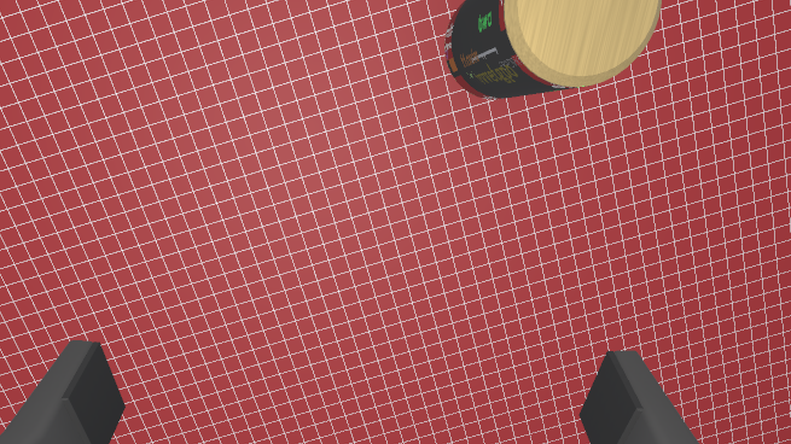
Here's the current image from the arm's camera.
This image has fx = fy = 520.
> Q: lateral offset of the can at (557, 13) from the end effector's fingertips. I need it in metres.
Right 0.081 meters.
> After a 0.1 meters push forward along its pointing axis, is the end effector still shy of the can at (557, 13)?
Yes.
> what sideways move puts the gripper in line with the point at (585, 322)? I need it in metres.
Right 0.166 meters.
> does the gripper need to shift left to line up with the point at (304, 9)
Yes.
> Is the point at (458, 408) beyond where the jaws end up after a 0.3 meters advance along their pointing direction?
No.
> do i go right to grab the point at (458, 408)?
Yes.
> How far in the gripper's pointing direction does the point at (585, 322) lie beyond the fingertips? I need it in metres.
Around 0.197 meters.
